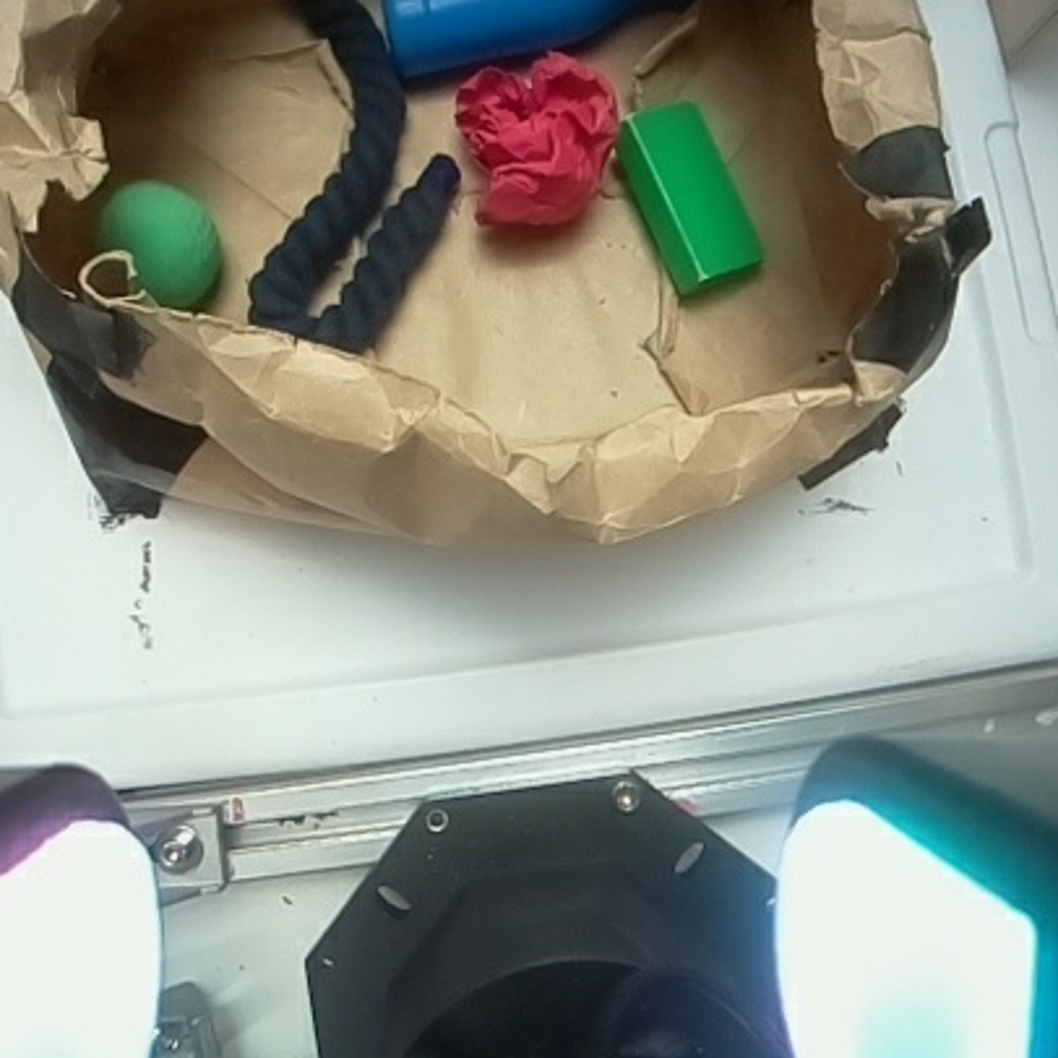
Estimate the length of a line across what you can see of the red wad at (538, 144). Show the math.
Real span ≈ 4.7 cm
Edges: (470, 160), (617, 127)
Span in pixels = sqrt((617 - 470)^2 + (160 - 127)^2) = 151 px
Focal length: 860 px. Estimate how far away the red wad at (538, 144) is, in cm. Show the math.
Distance = focal length * real span / span in pixels = 860 * 4.7 / 151 = 26.8 cm
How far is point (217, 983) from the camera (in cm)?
28.1
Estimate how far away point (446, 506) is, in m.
0.196
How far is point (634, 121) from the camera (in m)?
0.280
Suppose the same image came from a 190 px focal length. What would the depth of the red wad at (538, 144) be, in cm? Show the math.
Distance = focal length * real span / span in pixels = 190 * 4.7 / 151 = 5.9 cm
